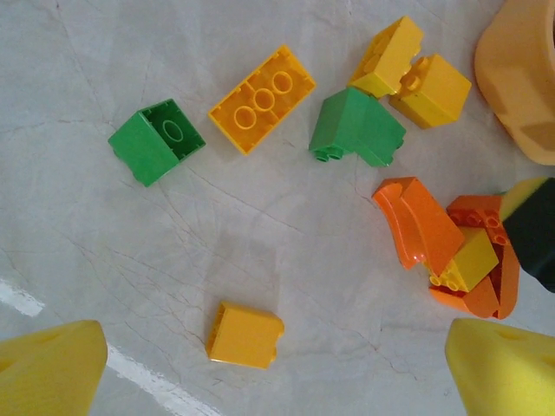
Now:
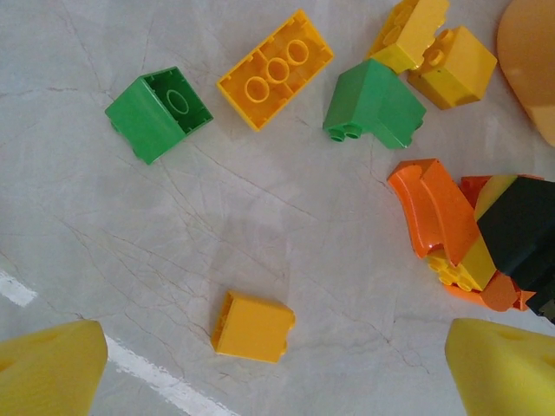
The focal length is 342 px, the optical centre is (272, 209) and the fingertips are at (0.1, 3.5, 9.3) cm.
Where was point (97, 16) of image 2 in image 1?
[102, 56]
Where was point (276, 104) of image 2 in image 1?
[262, 130]
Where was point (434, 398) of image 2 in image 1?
[422, 403]
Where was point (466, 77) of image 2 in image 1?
[442, 100]
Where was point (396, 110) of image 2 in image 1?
[377, 132]
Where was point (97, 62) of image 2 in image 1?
[101, 96]
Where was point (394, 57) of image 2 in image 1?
[373, 84]
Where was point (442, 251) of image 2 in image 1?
[426, 263]
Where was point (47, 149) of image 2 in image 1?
[56, 174]
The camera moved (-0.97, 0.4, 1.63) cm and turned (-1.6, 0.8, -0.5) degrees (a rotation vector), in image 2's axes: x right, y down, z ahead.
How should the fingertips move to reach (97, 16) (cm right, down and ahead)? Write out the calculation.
In image 1: (102, 56)
Lens distortion: small
Corrected for the turn = (102, 56) rotated by (1.6, -0.8, 0.5) degrees = (95, 42)
Disparity in y = 42 - 16 = 26 px
Pixels from centre = 42 - 209 = -167 px
Depth = (focal length · move down - pixels from centre · move ahead) / disparity = (342 · 0.4 - (-167) · 1.63) / 26 = (136.8 - (-272.21)) / 26 = 409.01 / 26 = 15.7 cm
Right of the camera ≈ -8.2 cm
Down from the camera ≈ -9.0 cm
From the fingertips = (right, down, depth) - fingertips = (-8.2, -9.0, 15.7) - (0.1, 3.5, 9.3) = (-8.3, -12.5, 6.4) cm
Between the fingers? no
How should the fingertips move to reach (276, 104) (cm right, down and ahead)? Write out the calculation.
In image 1: (262, 130)
Lens distortion: small
Corrected for the turn = (262, 130) rotated by (1.6, -0.8, 0.5) degrees = (258, 120)
Disparity in x = 258 - 276 = -18 px
Pixels from centre = 258 - 272 = -14 px
Depth = (focal length · move right - pixels from centre · move ahead) / disparity = (342 · (-0.97) - (-14) · 1.63) / (-18) = (-331.74 - (-22.82)) / (-18) = -308.92 / (-18) = 17.2 cm
Right of the camera = (x - centre x) · depth / focal length = (276 - 272) · 17.2 / 342 = 0.2 cm
Down from the camera = (y - centre y) · depth / focal length = (104 - 209) · 17.2 / 342 = -5.3 cm
From the fingertips = (right, down, depth) - fingertips = (0.2, -5.3, 17.2) - (0.1, 3.5, 9.3) = (0.1, -8.8, 7.9) cm
Between the fingers? no
